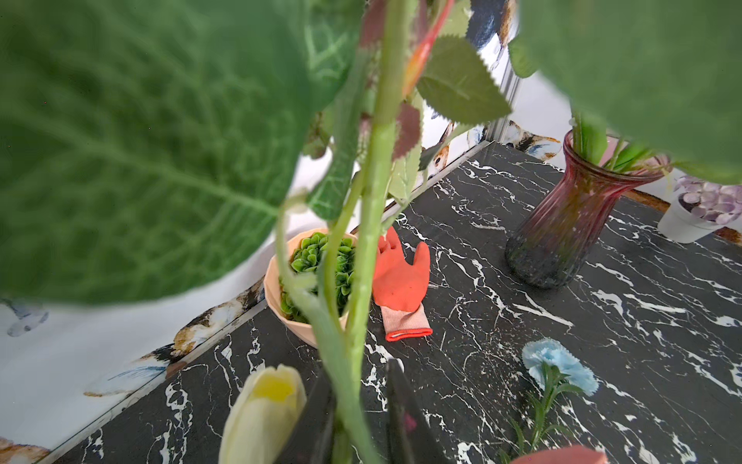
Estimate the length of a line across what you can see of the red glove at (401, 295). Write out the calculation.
Real size ≈ 15.6 cm
Opposite edges: (400, 242), (403, 338)
Size in pixels = √((403 − 400)² + (338 − 242)²) = 96 px
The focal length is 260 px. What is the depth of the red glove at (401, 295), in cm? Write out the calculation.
Depth = focal length × real size / size in pixels = 260 × 15.6 / 96 = 42.2 cm
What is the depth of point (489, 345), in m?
0.369
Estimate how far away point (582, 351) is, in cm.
35.7
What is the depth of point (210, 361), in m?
0.379
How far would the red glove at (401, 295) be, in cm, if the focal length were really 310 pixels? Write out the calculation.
Depth = focal length × real size / size in pixels = 310 × 15.6 / 96 = 50.4 cm
